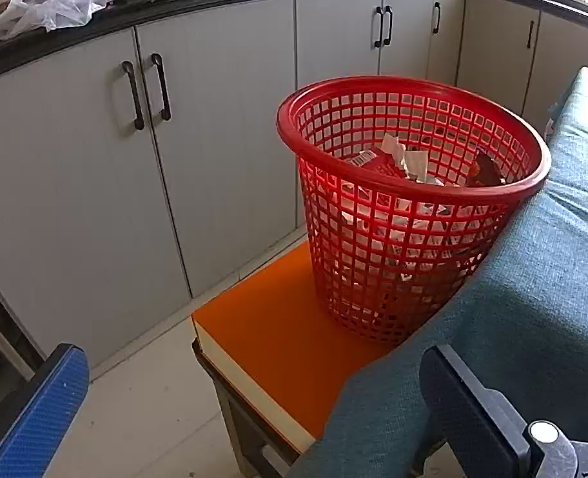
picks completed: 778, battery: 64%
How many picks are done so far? 778 picks
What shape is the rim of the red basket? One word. Round
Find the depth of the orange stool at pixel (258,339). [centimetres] 34
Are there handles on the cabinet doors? Yes, the cabinet doors have dark handles.
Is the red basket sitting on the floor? No, it's on top of an orange surface.
